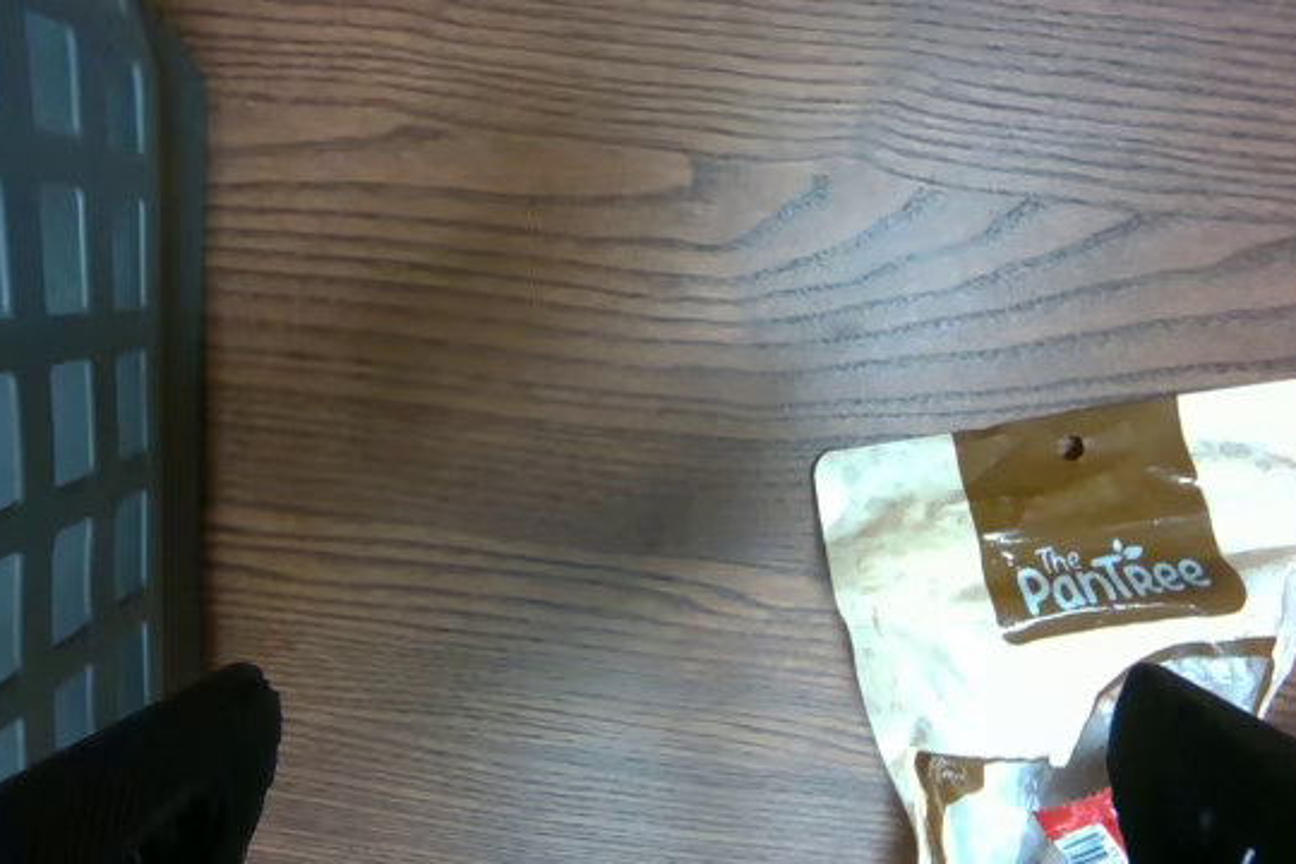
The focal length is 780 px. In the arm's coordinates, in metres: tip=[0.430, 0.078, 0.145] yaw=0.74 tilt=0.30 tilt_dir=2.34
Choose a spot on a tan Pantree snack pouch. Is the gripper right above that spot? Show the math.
Tan Pantree snack pouch: pixel (1090, 598)
Where the gripper would land: (685, 464)
Error right in the picture: about 0.132 m
Error up in the picture: about -0.044 m
Picture right, in the arm's axes = (cos(yaw), sin(yaw)) = (cos(0.74), sin(0.74)) = (0.738, 0.674)
Picture up, in the arm's axes = (-sin(yaw), cos(yaw)) = (-0.674, 0.738)
Move = error right * picture right + error up * picture up = 0.132 * (0.738, 0.674) + (-0.044) * (-0.674, 0.738) = (0.127, 0.056) m
Goal = tip + move = (0.430, 0.078) + (0.127, 0.056) = (0.557, 0.134) m
Length of the move = sqrt(0.127^2 + 0.056^2) = 0.139 m
Lined up (within 0.02 m)? 0.139 >= 0.02, so no
